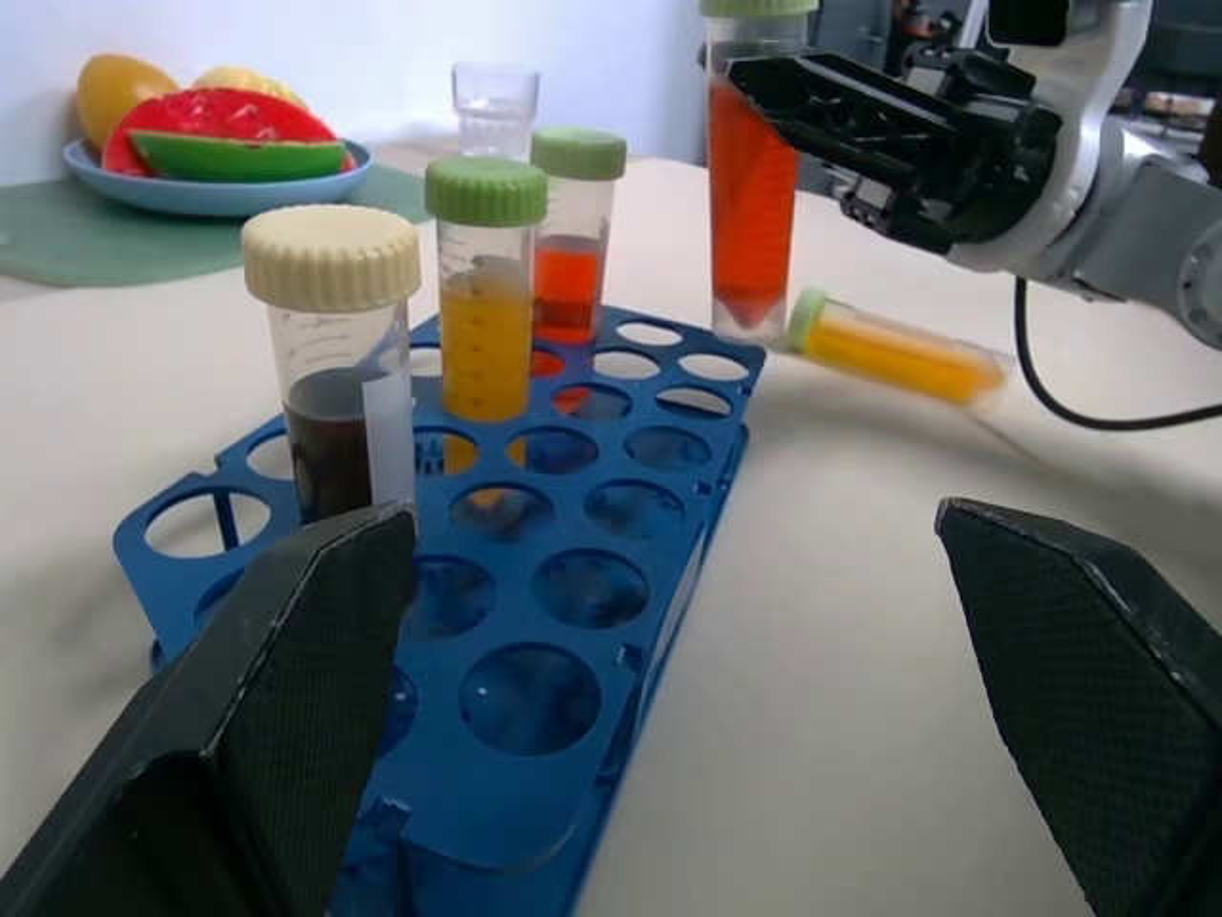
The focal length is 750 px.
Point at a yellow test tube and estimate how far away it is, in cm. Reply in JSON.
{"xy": [900, 352], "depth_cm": 39.2}
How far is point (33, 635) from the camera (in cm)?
19.6
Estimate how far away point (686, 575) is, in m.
0.194
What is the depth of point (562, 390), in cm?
26.7
